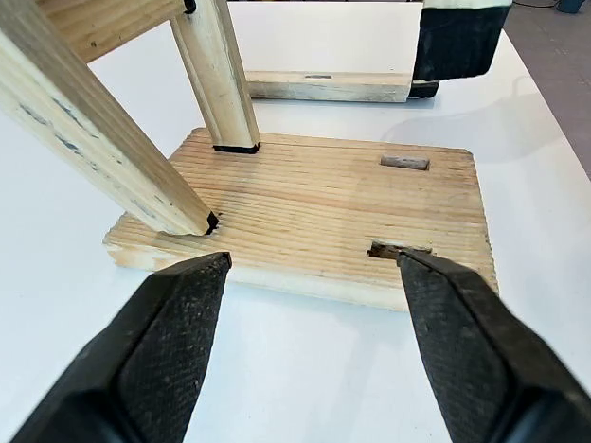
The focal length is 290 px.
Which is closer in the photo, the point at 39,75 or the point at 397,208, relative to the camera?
the point at 39,75

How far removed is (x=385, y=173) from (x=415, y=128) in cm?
11.9

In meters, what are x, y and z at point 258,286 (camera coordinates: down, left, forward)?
(0.042, 0.024, 0.185)

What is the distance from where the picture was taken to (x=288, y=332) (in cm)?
16.6

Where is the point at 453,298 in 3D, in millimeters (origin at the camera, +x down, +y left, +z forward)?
(18, -36, 63)

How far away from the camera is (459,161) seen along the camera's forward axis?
21.8 cm

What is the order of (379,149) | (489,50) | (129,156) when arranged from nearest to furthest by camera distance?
(129,156)
(489,50)
(379,149)

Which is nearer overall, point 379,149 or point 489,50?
point 489,50

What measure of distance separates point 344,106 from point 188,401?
0.334 metres

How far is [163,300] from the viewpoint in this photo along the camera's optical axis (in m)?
0.064

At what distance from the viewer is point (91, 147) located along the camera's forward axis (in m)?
0.126

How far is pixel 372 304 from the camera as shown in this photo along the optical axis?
6.70 inches

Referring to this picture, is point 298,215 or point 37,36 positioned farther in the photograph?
point 298,215

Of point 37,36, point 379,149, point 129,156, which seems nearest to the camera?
point 37,36

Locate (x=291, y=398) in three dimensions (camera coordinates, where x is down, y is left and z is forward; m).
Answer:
(0.091, 0.002, 0.143)

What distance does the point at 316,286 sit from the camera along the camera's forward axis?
0.170 m

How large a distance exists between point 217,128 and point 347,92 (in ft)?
0.546

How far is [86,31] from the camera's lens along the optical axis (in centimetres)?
12.9

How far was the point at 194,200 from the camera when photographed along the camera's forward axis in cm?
17.4

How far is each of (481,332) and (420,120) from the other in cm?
30.2

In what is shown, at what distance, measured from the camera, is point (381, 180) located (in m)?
0.211

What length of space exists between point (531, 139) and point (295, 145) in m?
0.229

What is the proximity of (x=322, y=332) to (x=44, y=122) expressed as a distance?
160 mm
